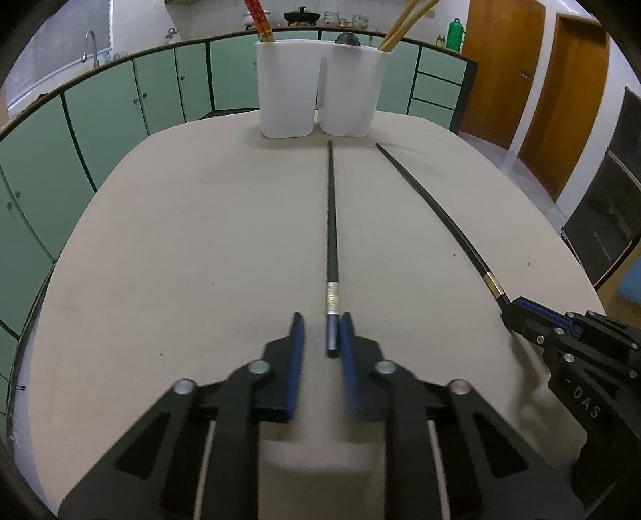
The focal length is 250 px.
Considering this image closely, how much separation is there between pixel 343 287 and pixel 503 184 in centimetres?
28.8

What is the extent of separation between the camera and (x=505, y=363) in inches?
4.34

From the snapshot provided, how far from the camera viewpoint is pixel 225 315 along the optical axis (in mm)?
125

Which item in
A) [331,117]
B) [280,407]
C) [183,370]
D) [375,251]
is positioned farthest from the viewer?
[331,117]

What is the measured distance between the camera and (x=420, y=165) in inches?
9.82

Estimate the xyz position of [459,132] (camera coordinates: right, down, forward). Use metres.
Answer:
(1.405, -1.324, 1.973)

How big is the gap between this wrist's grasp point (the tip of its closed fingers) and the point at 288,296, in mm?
25

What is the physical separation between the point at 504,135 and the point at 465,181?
9.291 ft

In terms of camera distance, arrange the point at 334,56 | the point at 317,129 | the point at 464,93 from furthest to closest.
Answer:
1. the point at 464,93
2. the point at 317,129
3. the point at 334,56

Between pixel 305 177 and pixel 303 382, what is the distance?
171mm

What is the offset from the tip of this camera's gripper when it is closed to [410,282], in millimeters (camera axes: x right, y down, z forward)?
(55, -22, 16)

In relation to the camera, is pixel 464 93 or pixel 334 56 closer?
pixel 334 56

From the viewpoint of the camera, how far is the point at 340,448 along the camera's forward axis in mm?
86

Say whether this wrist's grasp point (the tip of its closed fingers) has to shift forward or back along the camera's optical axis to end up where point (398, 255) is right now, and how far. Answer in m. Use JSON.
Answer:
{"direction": "forward", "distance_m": 0.029}

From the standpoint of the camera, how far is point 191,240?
0.158 m

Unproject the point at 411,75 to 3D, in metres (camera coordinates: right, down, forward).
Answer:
(0.665, -1.395, 1.356)

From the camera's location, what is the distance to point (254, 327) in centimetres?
12.2

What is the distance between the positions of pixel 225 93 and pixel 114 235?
7.154 feet

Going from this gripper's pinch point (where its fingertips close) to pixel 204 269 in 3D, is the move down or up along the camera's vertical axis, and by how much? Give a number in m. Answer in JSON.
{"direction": "up", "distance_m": 0.030}

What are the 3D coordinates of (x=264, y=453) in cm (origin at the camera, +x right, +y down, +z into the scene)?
(-2.6, 8.4, 8.2)

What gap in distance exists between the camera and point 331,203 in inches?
7.25

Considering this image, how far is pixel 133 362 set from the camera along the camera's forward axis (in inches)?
3.90

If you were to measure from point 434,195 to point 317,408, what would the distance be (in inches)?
8.05

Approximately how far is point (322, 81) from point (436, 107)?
187.8 cm

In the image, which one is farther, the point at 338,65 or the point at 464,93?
the point at 464,93

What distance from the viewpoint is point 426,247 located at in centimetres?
16.7

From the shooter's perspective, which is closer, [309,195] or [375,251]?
[375,251]
